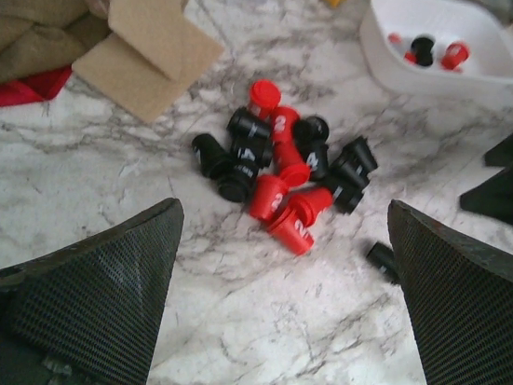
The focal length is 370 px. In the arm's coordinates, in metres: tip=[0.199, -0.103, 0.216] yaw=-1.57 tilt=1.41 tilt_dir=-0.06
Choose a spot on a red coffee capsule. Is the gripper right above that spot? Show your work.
Red coffee capsule: at (272, 188)
Spot straight below the gripper: (206, 295)
Error right in the image ≈ 0.050 m
Error up in the image ≈ 0.098 m
Image right, in the arm's axes = (cos(yaw), sin(yaw)) = (cos(-1.57), sin(-1.57)) = (0.001, -1.000)
Image up, in the arm's axes = (-sin(yaw), cos(yaw)) = (1.000, 0.001)
Move = error right * image right + error up * image up = 0.050 * (0.001, -1.000) + 0.098 * (1.000, 0.001) = (0.098, -0.050) m
Goal = tip + move = (0.199, -0.103) + (0.098, -0.050) = (0.297, -0.153) m
Distance to move = sqrt(0.098^2 + (-0.050)^2) = 0.110 m
Lined up (within 0.02 m)? 0.110 >= 0.02, so no
